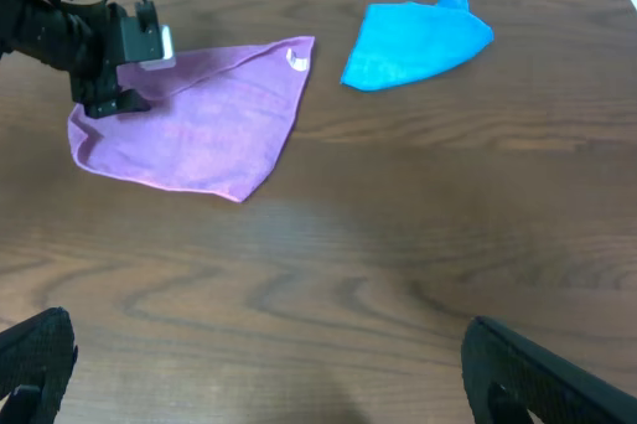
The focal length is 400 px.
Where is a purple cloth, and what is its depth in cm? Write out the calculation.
Pixel: (198, 145)
Opposite edges: (71, 145), (295, 116)
Size in the image = √((295 − 71)² + (145 − 116)²) = 226 px
Actual size ≈ 29.4 cm
Depth = focal length × actual size / size in the image = 400 × 29.4 / 226 = 52.0 cm
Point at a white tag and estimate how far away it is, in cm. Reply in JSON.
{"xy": [298, 62], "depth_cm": 58.1}
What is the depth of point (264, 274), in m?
0.440
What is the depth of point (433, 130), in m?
0.526
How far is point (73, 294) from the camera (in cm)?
43.7
